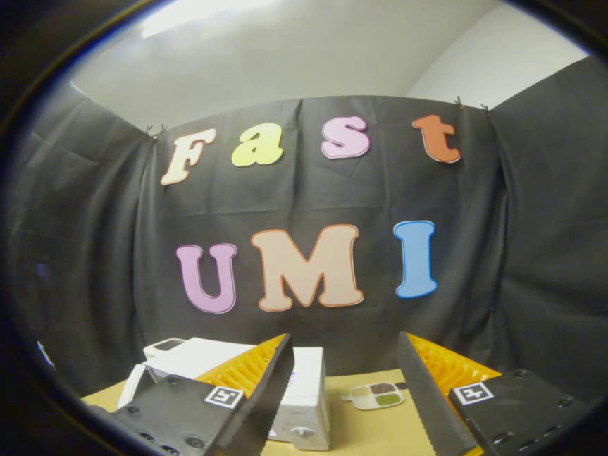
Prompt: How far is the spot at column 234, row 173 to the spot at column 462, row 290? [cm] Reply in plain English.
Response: The direct distance between the spot at column 234, row 173 and the spot at column 462, row 290 works out to 104.8 centimetres.

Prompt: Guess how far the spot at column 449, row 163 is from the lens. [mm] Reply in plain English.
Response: From where the picture was taken, the spot at column 449, row 163 is about 769 millimetres away.

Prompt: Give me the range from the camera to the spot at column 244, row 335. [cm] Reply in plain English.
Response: The spot at column 244, row 335 lies at roughly 74.2 centimetres from the camera.

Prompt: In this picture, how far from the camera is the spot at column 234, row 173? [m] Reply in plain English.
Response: The spot at column 234, row 173 has a depth from the camera of 0.851 metres.

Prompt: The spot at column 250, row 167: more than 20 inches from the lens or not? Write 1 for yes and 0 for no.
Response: 1

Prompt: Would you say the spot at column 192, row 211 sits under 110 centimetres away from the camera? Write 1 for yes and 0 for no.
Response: 1

